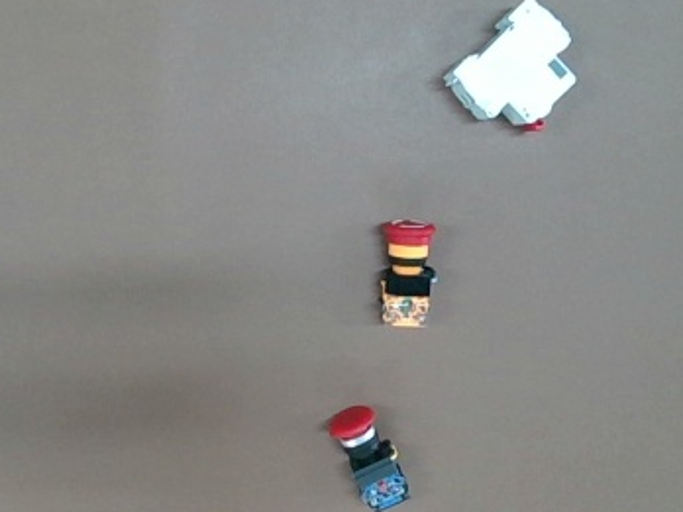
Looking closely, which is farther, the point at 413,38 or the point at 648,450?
the point at 648,450

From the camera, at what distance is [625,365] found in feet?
2.041

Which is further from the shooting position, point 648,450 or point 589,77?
point 648,450

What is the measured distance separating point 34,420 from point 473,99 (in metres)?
0.419

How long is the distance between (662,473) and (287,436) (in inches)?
12.05

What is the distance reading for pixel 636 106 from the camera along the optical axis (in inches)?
23.50

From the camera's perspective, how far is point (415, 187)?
59.0 centimetres

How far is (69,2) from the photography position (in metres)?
0.550

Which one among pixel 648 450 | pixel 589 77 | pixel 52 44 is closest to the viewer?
pixel 52 44

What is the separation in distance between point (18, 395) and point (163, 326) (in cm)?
13.2

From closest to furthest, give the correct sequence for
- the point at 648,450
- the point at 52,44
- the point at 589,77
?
the point at 52,44, the point at 589,77, the point at 648,450

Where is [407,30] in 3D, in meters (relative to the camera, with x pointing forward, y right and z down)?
(0.575, 0.047, -0.166)

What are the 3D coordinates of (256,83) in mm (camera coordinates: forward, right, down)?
(570, -65, -129)

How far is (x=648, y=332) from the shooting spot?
2.035 feet

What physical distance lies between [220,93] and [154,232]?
11.7 cm

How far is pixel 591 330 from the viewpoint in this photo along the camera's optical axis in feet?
2.022

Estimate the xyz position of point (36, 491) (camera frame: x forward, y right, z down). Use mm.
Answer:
(593, -251, 194)

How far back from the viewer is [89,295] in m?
0.578

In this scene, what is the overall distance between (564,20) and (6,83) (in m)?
0.417

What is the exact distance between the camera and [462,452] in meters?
0.620

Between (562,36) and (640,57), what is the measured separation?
0.078 metres

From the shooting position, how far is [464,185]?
1.947 feet

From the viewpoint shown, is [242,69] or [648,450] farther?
[648,450]
